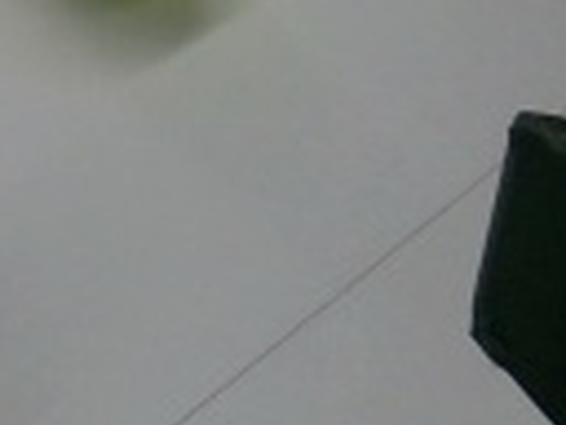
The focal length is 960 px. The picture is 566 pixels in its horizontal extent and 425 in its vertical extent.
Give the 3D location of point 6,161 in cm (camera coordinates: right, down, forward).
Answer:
(-7.4, -1.4, 25.2)

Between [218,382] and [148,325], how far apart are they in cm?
2.2

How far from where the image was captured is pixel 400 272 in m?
0.282

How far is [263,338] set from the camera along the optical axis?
25.1cm

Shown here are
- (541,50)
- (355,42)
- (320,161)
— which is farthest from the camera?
(541,50)

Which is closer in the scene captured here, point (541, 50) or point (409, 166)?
point (409, 166)

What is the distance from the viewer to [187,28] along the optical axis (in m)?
0.309

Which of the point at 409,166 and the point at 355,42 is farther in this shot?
the point at 355,42

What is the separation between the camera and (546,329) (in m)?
0.099

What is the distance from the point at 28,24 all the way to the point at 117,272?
90 mm

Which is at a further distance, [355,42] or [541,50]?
[541,50]

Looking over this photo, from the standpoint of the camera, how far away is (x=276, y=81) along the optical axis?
0.309 m

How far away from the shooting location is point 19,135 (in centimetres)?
25.9

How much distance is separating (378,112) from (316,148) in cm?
3.0

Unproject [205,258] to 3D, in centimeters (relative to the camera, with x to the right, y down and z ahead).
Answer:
(-2.1, 1.2, 25.9)

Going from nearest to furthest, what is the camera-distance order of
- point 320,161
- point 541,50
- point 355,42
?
point 320,161 → point 355,42 → point 541,50

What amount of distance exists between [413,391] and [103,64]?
12.7 centimetres

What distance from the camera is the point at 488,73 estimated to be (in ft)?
1.148

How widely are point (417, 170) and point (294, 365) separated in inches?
3.39

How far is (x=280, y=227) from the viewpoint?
0.903ft

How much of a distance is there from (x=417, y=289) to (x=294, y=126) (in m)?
0.061

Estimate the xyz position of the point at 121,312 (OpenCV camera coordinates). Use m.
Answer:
(-0.040, 0.025, 0.239)

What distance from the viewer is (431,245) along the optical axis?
0.292 m
